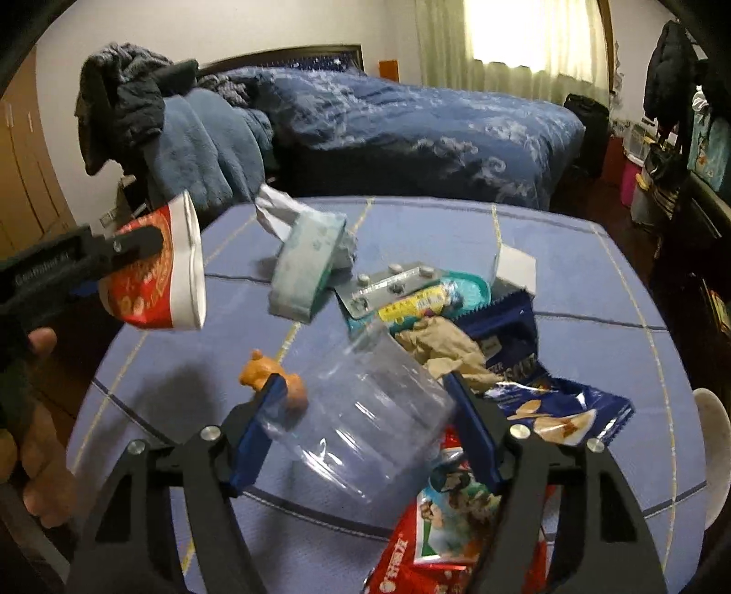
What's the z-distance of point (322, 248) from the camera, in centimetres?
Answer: 21.6
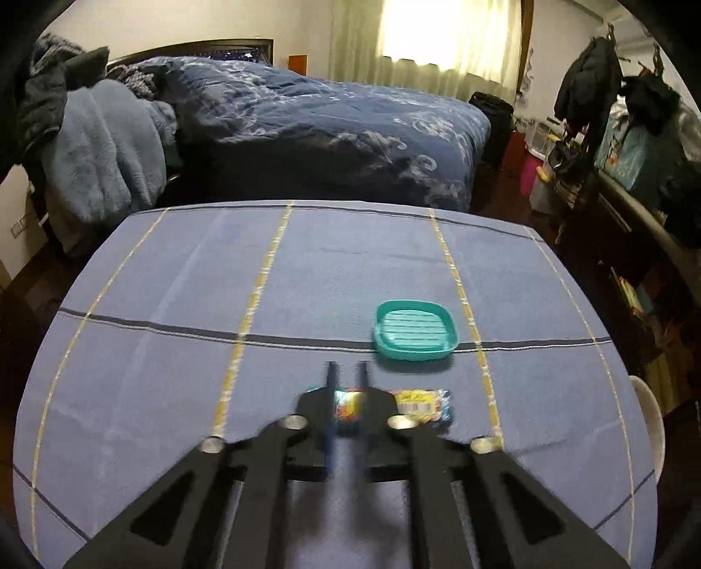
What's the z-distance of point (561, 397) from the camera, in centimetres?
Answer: 14.2
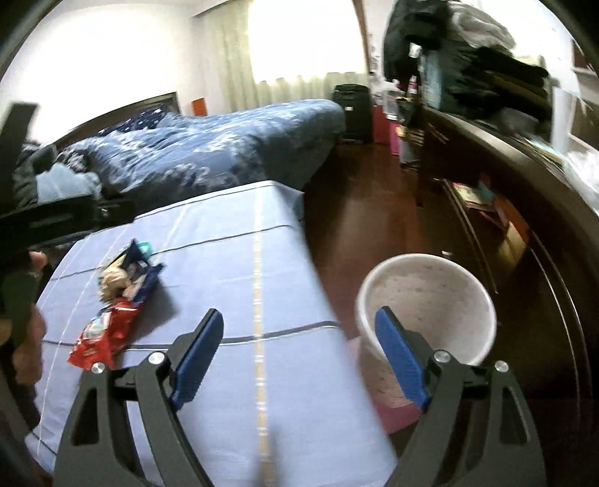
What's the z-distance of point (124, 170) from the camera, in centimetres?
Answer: 62.4
